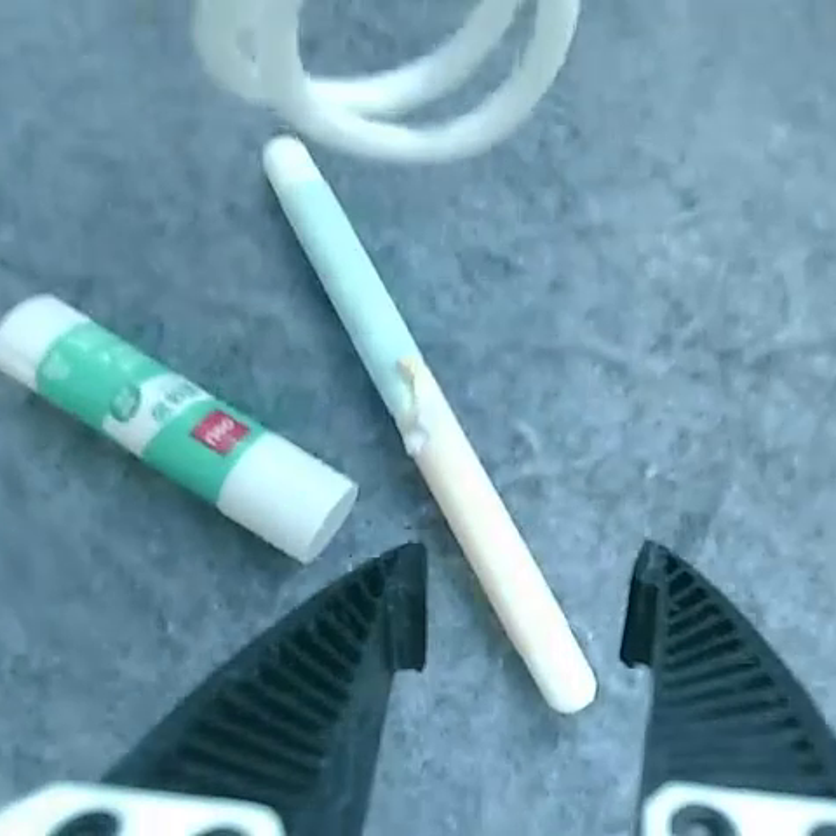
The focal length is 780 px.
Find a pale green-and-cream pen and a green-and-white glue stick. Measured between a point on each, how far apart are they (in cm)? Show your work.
Pale green-and-cream pen: at (420, 420), depth: about 16.9 cm
Green-and-white glue stick: at (169, 427), depth: about 16.0 cm
Offset across the image: about 5.0 cm
Depth offset = 16.9 - 16.0 = 0.9 cm
Total distance = sqrt(offset across the image^2 + depth offset^2) = sqrt(5.0^2 + 0.9^2) = 5.1 cm
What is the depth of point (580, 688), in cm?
16.3
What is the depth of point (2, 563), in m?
0.176
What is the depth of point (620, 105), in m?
0.197
